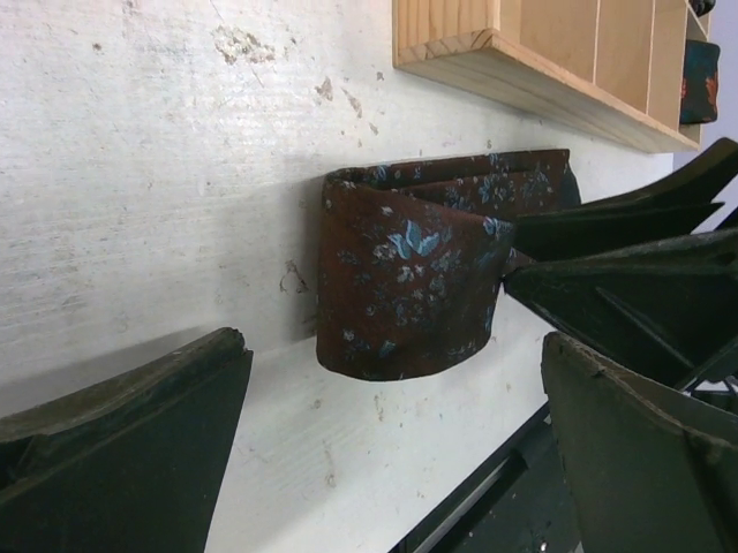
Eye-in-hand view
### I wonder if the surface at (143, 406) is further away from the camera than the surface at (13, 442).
yes

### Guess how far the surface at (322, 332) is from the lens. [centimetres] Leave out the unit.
17.3

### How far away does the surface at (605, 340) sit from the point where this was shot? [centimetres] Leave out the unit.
19.7

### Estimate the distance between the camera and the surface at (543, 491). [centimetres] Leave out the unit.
38.2

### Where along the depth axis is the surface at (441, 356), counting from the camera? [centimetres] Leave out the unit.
17.4

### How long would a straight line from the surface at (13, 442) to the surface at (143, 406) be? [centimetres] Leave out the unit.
2.8

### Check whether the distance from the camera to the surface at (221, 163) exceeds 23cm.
no

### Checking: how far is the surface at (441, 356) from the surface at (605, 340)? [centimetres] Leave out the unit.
7.5

